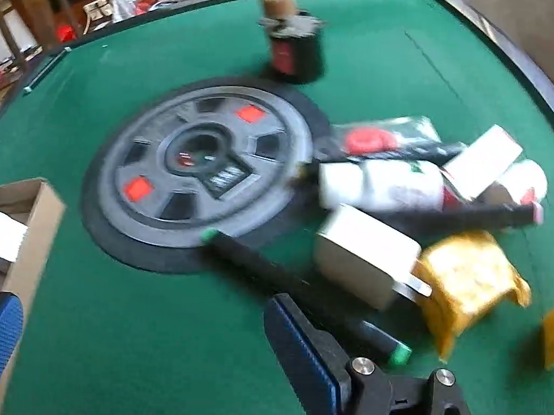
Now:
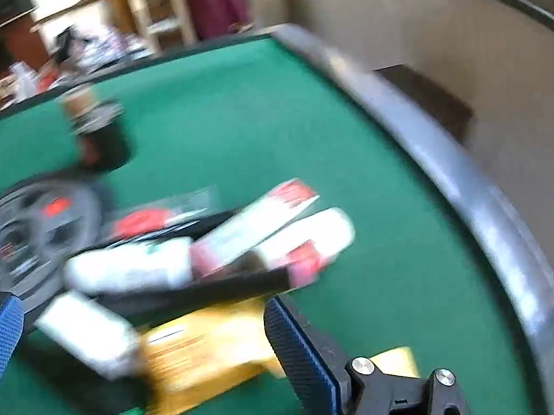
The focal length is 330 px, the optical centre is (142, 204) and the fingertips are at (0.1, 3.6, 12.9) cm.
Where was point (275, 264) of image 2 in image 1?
[517, 201]
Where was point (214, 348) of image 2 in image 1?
[481, 274]
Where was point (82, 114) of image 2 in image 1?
[283, 18]
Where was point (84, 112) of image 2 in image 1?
[285, 16]
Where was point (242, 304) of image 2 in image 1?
[484, 236]
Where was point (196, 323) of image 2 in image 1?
[460, 249]
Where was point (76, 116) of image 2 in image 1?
[278, 18]
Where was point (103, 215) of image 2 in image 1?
[311, 129]
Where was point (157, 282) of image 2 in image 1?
[426, 203]
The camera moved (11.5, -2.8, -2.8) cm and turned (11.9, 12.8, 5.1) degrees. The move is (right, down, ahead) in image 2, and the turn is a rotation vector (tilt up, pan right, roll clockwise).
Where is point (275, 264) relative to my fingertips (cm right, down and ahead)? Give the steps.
Same point in image 1: (517, 201)
Lens distortion: too large to triangulate
Depth: about 17.0 cm
Right of the camera: about 7.4 cm
Down from the camera: about 3.3 cm
From the fingertips = (right, down, depth) - fingertips = (7.4, 3.3, 17.0) - (0.1, 3.6, 12.9) = (7.3, -0.3, 4.1) cm
Between the fingers? no
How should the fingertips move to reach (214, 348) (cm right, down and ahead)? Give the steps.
Same point in image 1: (481, 274)
Lens distortion: too large to triangulate
Depth: about 15.1 cm
Right of the camera: about 3.6 cm
Down from the camera: about 7.2 cm
From the fingertips = (right, down, depth) - fingertips = (3.6, 7.2, 15.1) - (0.1, 3.6, 12.9) = (3.5, 3.6, 2.2) cm
Between the fingers? no
